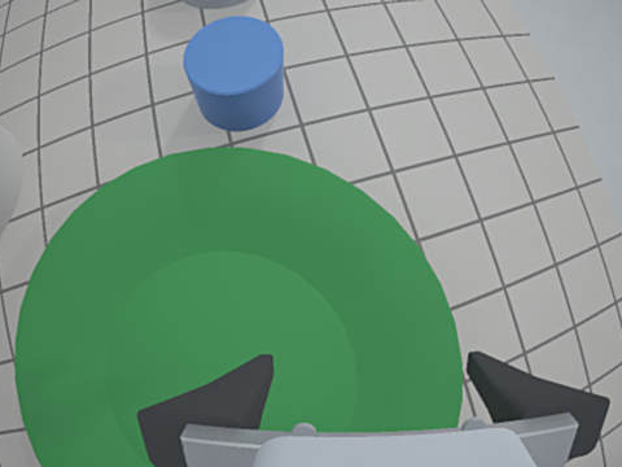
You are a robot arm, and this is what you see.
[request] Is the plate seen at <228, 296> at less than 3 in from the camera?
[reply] No
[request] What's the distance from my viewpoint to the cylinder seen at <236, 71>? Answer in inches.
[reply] 7.1 in
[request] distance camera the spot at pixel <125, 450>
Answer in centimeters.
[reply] 17.3 cm
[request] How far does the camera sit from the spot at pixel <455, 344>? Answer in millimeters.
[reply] 176 mm
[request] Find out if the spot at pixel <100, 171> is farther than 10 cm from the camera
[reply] Yes
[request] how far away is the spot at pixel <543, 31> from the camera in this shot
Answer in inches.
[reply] 43.6 in
